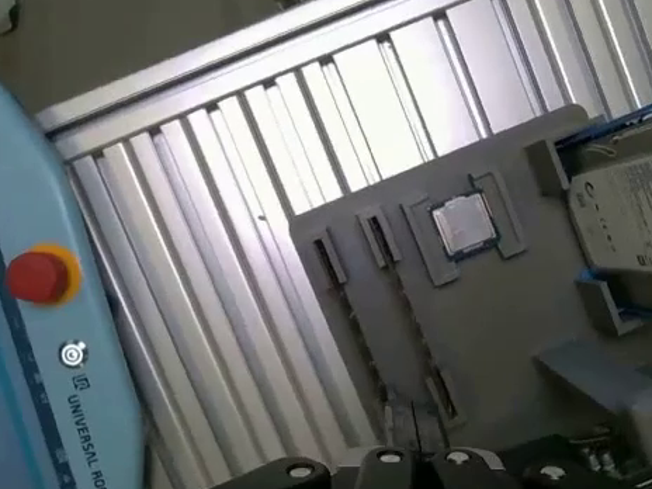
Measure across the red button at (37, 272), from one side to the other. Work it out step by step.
Real span ≈ 2.8 cm
Edge pixels: (37, 252), (37, 302)
Apparent span = 302 - 252 = 50 px
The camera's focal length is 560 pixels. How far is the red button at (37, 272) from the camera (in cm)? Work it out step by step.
Depth = focal length * real span / apparent span = 560 * 2.8 / 50 = 31.4 cm
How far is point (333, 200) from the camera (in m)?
0.355
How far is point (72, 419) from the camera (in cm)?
33.2
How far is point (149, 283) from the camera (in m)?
0.363
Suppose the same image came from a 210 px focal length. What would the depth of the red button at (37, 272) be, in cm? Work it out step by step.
Depth = focal length * real span / apparent span = 210 * 2.8 / 50 = 11.8 cm
